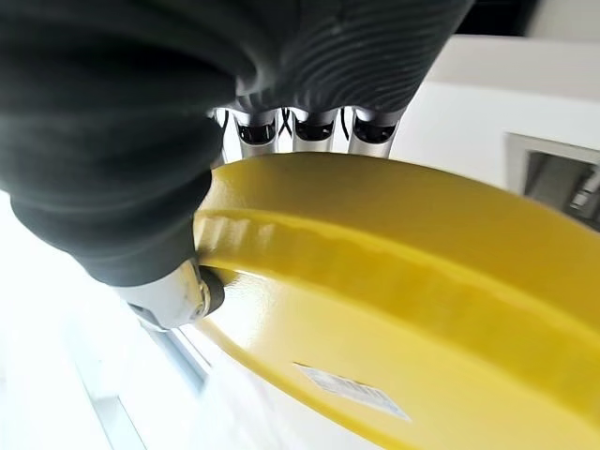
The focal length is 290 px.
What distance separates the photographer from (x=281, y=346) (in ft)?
0.695

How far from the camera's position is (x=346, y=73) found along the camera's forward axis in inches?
3.14

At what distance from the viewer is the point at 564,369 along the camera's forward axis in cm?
7.0

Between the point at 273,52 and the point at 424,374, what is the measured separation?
15.8 cm

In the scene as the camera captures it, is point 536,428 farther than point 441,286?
Yes

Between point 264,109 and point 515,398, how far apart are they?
16.1cm

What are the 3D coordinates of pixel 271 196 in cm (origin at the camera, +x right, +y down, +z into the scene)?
(-0.5, -1.3, 9.2)

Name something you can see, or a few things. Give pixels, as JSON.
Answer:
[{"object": "plate", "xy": [394, 273]}]

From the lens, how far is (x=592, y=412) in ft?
0.212

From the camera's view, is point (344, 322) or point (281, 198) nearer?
point (281, 198)

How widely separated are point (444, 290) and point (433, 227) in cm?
1.5

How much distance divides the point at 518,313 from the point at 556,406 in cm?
2.5

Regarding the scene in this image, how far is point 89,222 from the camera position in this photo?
6.1cm

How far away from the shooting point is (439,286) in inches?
2.78

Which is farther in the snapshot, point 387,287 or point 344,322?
point 344,322

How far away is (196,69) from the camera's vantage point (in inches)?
2.14

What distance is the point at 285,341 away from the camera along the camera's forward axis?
20.1 cm

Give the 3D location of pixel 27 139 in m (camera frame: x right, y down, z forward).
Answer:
(-0.041, -0.016, 0.047)
